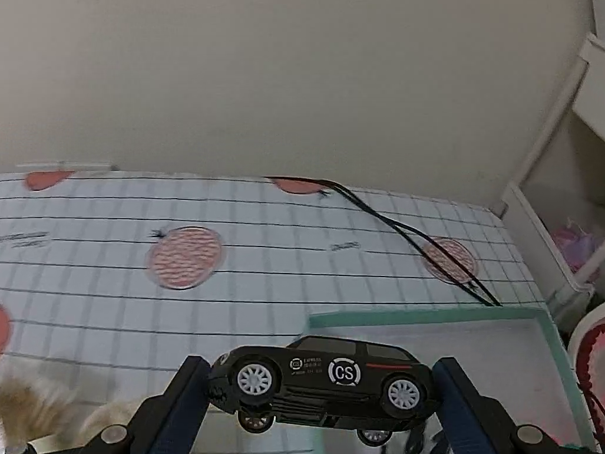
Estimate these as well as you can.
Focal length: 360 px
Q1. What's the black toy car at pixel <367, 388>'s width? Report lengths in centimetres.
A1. 2.7 centimetres

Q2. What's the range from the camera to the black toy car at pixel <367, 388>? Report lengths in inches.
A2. 3.8 inches

